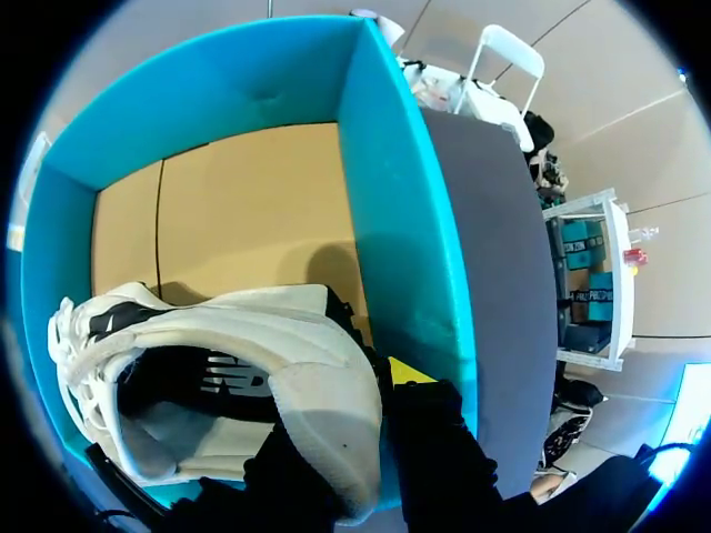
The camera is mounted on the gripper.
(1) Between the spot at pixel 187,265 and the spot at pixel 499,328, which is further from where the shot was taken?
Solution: spot at pixel 499,328
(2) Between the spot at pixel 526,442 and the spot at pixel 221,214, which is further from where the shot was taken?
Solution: spot at pixel 526,442
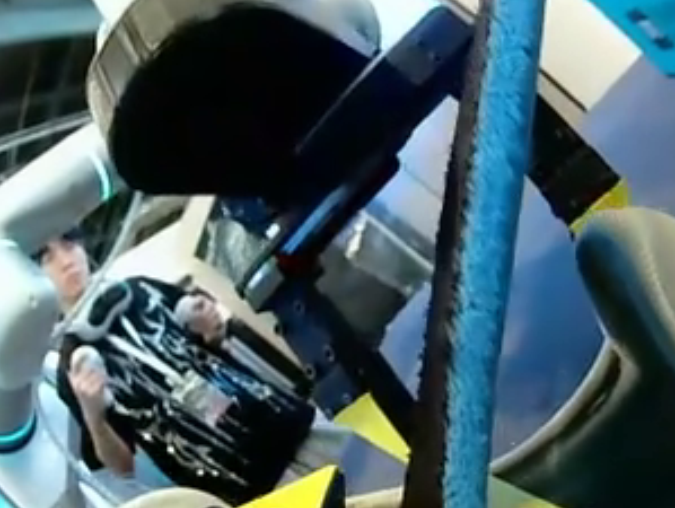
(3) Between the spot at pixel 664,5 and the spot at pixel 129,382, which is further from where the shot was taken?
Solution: spot at pixel 129,382
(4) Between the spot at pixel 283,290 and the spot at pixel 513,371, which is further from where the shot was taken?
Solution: spot at pixel 513,371
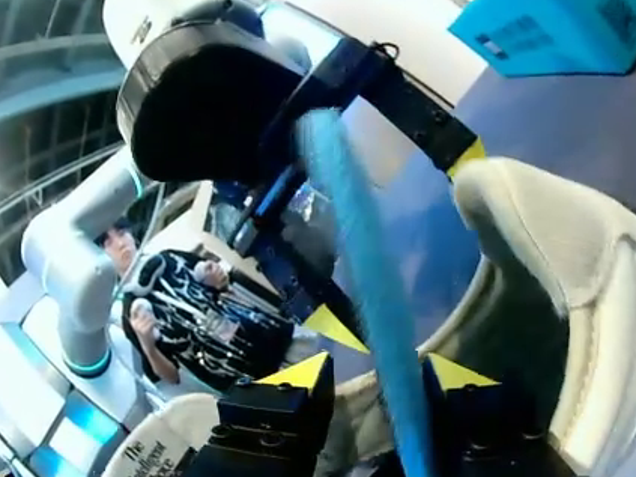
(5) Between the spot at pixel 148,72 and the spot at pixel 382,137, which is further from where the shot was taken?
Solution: spot at pixel 382,137
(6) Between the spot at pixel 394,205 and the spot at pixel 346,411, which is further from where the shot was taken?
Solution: spot at pixel 394,205
